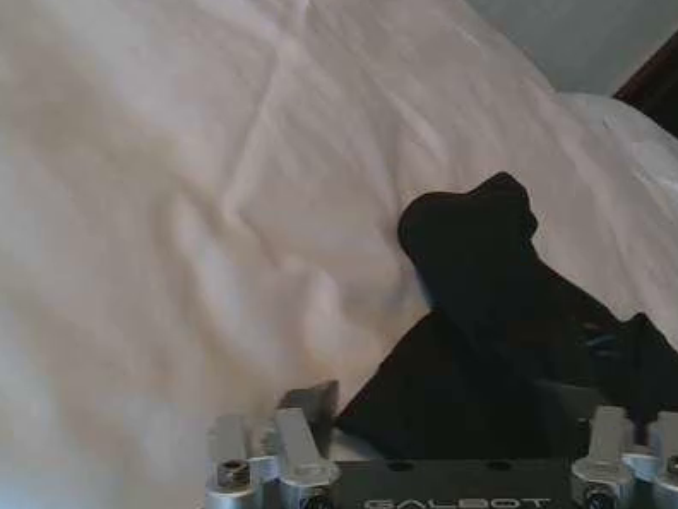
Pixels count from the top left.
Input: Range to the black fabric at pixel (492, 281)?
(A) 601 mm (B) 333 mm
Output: B
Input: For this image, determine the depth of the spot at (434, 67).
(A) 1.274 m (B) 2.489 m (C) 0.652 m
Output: C
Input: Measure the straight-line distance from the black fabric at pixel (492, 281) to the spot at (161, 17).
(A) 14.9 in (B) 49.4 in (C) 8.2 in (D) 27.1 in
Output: C
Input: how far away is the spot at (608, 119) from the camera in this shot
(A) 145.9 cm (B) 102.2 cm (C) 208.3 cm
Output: A
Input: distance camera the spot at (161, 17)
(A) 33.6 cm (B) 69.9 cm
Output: A
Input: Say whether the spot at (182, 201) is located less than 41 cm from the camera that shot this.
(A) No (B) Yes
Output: B
